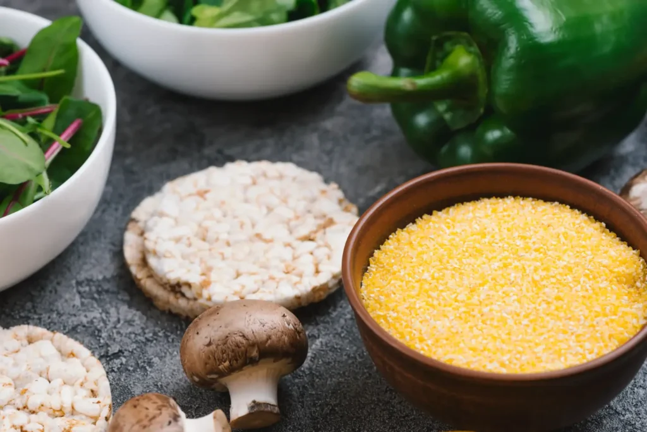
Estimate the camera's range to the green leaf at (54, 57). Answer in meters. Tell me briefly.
The camera is separated from the green leaf at (54, 57) by 0.532 m.
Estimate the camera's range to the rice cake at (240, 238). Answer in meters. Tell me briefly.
The camera is separated from the rice cake at (240, 238) by 0.509 m.
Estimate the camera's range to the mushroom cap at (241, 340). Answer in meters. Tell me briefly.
The camera is separated from the mushroom cap at (241, 340) by 0.438 m.
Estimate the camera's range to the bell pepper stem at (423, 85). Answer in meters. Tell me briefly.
The camera is separated from the bell pepper stem at (423, 85) by 0.514 m.
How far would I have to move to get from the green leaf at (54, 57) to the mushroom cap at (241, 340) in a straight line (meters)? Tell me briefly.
Going straight from the green leaf at (54, 57) to the mushroom cap at (241, 340) covers 0.171 m.
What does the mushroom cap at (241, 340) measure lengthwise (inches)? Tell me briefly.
The object referred to as the mushroom cap at (241, 340) is roughly 1.8 in long.
